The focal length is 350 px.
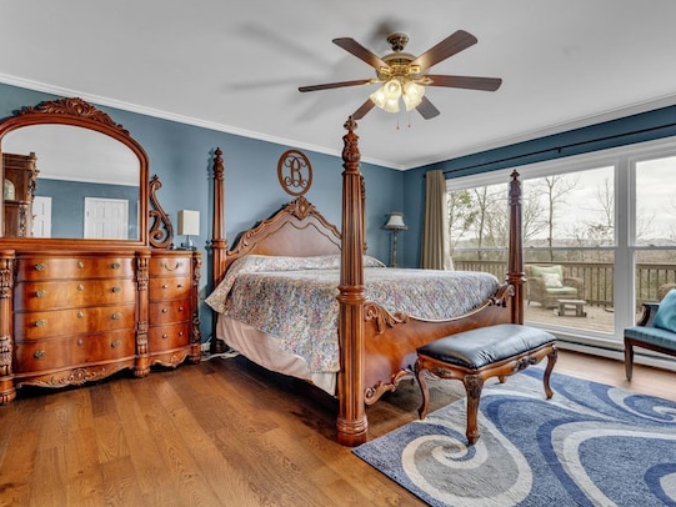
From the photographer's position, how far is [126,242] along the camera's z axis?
3427mm

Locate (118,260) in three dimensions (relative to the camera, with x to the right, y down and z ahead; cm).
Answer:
(-186, 6, 310)

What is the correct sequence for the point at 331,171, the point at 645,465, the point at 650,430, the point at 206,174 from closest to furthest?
the point at 645,465, the point at 650,430, the point at 206,174, the point at 331,171

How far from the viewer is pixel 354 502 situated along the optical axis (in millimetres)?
1542

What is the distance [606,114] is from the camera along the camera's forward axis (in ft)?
11.4

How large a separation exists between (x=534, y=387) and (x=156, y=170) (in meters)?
3.99

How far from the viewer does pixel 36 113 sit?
310 centimetres

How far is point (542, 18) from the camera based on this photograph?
205 centimetres

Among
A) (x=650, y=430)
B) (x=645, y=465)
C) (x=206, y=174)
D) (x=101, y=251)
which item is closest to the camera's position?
(x=645, y=465)

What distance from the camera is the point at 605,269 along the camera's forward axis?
3900mm

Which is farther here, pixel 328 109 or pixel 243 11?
pixel 328 109

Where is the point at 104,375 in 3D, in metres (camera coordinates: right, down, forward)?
(-1.90, 0.99, 3.00)

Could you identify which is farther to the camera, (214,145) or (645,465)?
(214,145)

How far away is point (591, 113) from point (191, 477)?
177 inches

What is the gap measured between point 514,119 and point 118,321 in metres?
4.28

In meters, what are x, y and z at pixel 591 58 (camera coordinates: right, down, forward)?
(1.85, -1.42, 2.47)

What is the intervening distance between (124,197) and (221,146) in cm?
114

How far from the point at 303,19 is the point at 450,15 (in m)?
0.88

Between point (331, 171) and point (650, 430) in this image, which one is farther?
point (331, 171)

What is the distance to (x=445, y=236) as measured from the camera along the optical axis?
16.7 feet

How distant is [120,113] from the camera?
11.5ft

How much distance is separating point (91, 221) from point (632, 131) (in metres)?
5.23

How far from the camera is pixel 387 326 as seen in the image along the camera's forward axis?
2231 mm
